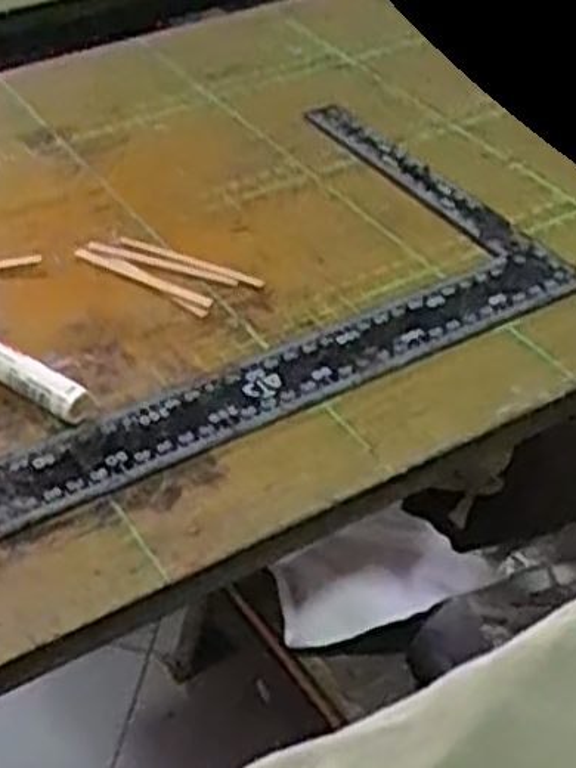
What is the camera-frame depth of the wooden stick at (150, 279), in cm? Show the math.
Edge pixels: (76, 250), (212, 305)
Real span across the line of sight ≈ 7.2 cm
Apparent span = sqrt((212 - 76)^2 + (305 - 250)^2) = 147 px
Focal length ≈ 1070 px
Distance = focal length * real span / apparent span = 1070 * 7.2 / 147 = 52.4 cm
